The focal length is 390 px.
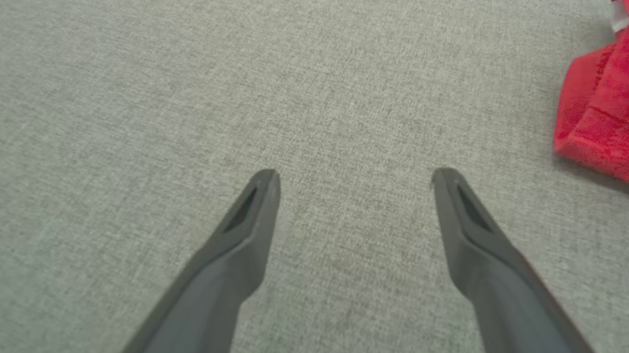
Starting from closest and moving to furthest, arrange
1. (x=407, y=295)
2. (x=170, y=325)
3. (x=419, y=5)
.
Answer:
(x=170, y=325) → (x=407, y=295) → (x=419, y=5)

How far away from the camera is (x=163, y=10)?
0.631 ft

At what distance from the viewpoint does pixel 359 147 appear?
138 millimetres

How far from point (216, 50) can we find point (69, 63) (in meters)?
0.06

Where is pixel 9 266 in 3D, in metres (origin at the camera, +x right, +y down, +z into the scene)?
(-0.095, 0.028, 0.128)

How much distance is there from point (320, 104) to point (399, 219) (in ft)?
0.18

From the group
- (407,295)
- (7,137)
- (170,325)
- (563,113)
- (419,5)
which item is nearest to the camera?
(170,325)

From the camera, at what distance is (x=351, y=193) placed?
0.421 ft

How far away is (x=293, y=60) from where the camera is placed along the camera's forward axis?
16.5 centimetres

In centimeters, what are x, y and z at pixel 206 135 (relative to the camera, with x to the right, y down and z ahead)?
(-3.9, -1.5, 14.5)

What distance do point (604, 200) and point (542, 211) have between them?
0.02 m

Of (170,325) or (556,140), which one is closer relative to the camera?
(170,325)

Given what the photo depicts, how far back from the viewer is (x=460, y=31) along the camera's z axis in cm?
17.4

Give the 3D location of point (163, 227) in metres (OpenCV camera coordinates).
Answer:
(-0.047, 0.016, 0.128)

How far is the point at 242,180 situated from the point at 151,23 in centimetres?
10.5

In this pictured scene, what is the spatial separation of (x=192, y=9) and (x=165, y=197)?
0.350 feet

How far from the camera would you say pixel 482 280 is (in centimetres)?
7.5

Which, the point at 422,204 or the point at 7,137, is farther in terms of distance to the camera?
the point at 7,137

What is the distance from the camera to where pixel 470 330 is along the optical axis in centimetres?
10.5

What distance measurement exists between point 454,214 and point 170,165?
0.10 m

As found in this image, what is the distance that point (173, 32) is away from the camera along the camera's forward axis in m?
0.18

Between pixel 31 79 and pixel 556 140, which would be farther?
pixel 31 79

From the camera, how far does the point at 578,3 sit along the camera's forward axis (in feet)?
0.61
